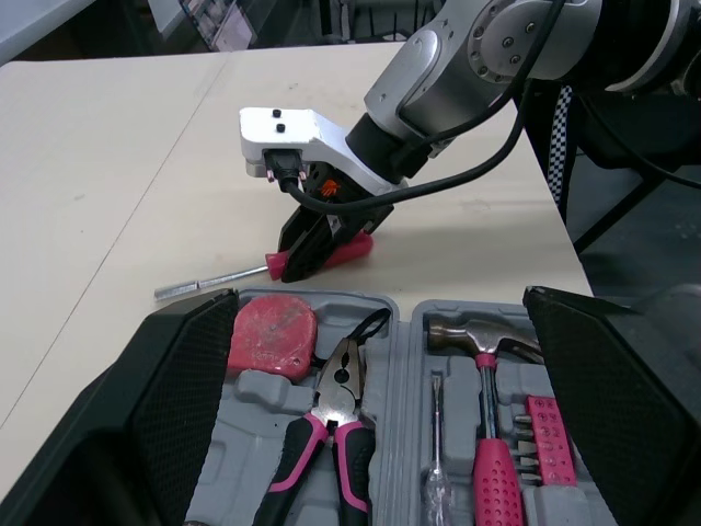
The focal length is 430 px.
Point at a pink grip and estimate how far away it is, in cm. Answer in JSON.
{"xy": [497, 498], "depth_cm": 20.3}
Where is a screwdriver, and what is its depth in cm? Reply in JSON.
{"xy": [358, 247], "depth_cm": 33.5}
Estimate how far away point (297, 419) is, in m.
0.239
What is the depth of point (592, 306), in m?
0.081
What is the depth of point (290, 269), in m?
0.323
